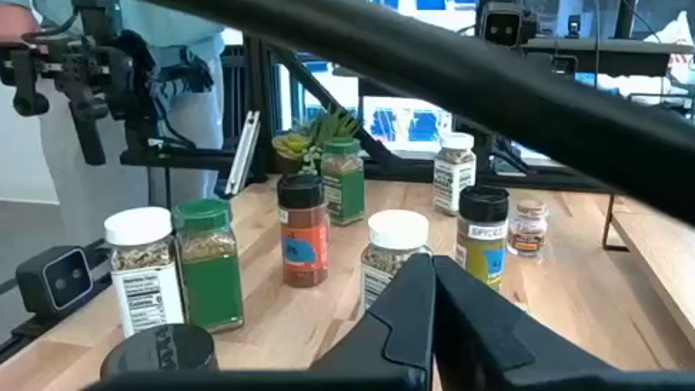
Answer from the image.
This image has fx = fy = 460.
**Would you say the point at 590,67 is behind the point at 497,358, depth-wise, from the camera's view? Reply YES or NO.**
YES

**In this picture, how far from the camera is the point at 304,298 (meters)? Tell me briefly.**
0.443 m or so.

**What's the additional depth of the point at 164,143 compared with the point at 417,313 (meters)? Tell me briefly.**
Approximately 0.823 m.

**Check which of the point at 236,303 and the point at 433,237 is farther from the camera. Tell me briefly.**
The point at 433,237 is more distant.

